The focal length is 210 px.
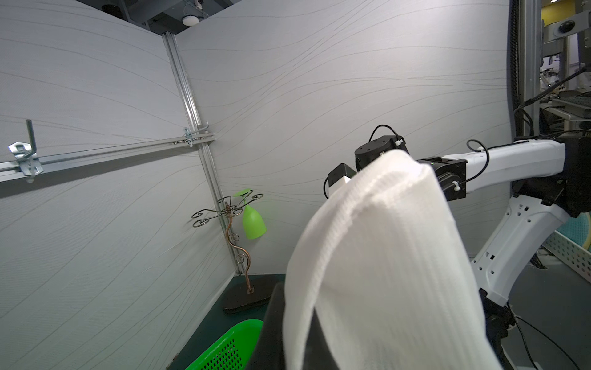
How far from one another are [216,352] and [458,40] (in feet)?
3.157

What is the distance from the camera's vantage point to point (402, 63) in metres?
0.610

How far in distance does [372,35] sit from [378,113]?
21.1 cm

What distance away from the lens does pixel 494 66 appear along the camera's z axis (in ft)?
1.808

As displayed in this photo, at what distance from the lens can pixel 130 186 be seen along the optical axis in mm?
573

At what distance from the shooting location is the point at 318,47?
0.663 metres

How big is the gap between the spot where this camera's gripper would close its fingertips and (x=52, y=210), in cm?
58.5

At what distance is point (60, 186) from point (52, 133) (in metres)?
0.107

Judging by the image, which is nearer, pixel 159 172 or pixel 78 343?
pixel 78 343

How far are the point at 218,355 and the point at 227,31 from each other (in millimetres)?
909

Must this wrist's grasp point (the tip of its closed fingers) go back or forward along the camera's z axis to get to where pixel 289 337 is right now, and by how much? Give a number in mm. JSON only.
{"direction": "back", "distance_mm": 27}

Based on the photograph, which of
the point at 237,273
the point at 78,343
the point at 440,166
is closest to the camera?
the point at 440,166

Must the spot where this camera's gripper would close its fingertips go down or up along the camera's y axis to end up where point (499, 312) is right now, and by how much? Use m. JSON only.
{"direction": "down", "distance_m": 0.176}

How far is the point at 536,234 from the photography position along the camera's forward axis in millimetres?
369

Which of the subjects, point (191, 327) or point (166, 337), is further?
point (191, 327)

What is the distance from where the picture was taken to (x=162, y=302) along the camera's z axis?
0.615m

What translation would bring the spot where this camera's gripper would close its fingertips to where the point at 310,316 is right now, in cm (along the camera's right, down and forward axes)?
(0.6, -0.6, -2.3)

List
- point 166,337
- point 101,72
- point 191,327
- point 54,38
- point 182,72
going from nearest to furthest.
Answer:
point 54,38 < point 101,72 < point 166,337 < point 191,327 < point 182,72

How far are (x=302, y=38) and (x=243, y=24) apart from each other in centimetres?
22.0

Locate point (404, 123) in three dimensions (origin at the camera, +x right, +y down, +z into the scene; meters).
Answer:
(0.349, -0.162, 0.646)

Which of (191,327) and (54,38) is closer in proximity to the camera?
(54,38)

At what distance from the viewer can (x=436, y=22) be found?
56.4 centimetres

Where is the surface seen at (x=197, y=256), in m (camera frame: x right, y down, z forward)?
(-0.348, 0.268, 0.761)

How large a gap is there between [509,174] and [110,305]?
857 mm

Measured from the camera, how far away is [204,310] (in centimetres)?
74.0

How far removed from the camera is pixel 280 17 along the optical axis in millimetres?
673

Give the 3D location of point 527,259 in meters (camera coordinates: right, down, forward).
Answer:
(0.426, 0.137, 0.375)
